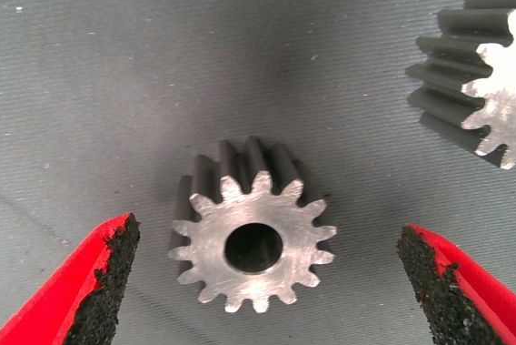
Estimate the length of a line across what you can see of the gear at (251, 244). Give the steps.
Actual size ~ 4.5 cm
Edges: (227, 311), (285, 151)
Size in pixels = sqrt((285 - 227)**2 + (311 - 151)**2) = 170 px
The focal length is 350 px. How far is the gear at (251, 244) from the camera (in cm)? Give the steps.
Depth = focal length * actual size / size in pixels = 350 * 4.5 / 170 = 9.3 cm
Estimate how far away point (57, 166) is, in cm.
10.2
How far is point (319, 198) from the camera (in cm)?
8.4
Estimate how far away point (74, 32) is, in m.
0.090
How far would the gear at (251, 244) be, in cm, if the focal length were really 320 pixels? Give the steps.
Depth = focal length * actual size / size in pixels = 320 * 4.5 / 170 = 8.5 cm
